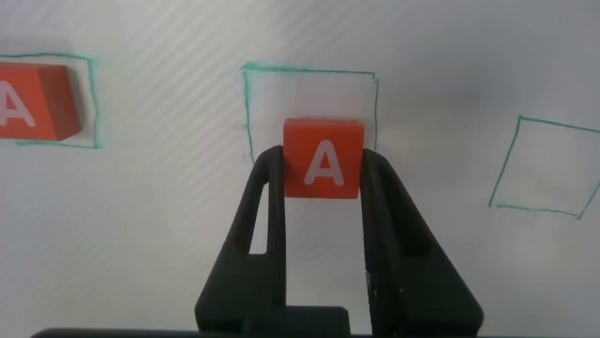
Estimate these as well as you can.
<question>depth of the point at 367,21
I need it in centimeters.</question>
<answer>12cm</answer>
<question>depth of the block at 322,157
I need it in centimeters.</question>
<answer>12cm</answer>
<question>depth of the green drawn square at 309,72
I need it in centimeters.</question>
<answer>13cm</answer>
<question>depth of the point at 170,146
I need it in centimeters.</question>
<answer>14cm</answer>
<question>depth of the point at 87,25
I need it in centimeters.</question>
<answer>12cm</answer>
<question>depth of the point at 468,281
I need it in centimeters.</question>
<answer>17cm</answer>
